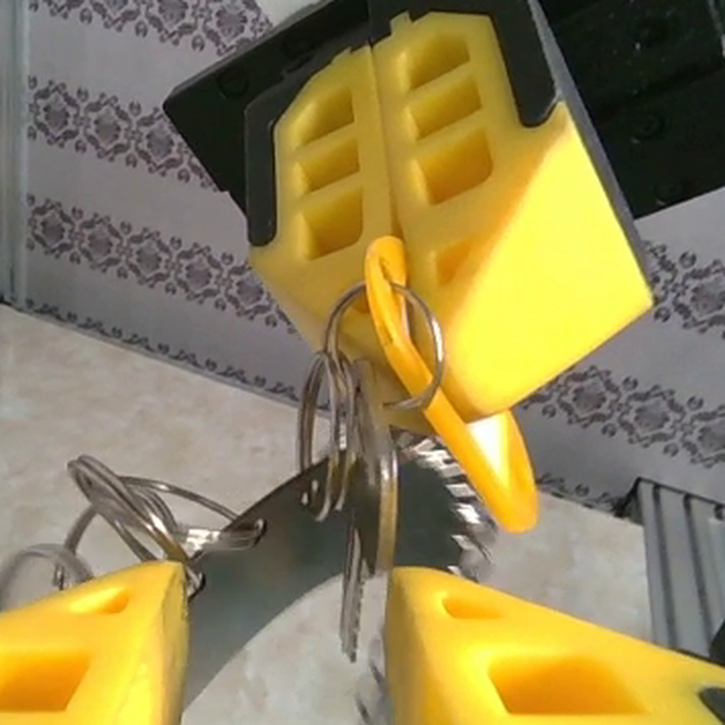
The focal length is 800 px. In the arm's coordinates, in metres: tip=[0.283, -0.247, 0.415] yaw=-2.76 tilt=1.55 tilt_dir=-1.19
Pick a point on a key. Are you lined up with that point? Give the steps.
Key: at (489, 469)
Spot straight below the gripper: below the image
Offset right in the image ≈ 0.023 m
Offset up in the image ≈ 0.014 m
Image right, in the arm's axes = (cos(yaw), sin(yaw)) = (cos(-2.76), sin(-2.76)) = (-0.928, -0.372)
Image up, in the arm's axes = (-sin(yaw), cos(yaw)) = (0.372, -0.928)
Move = offset right × image right + offset up × image up = 0.023 × (-0.928, -0.372) + 0.014 × (0.372, -0.928) = (-0.016, -0.022) m
Goal = tip + move = (0.283, -0.247) + (-0.016, -0.022) = (0.267, -0.269) m
Distance to move = √((-0.016)² + (-0.022)²) = 0.027 m
Lined up (within 0.02 m)? 0.027 ≥ 0.02, so no
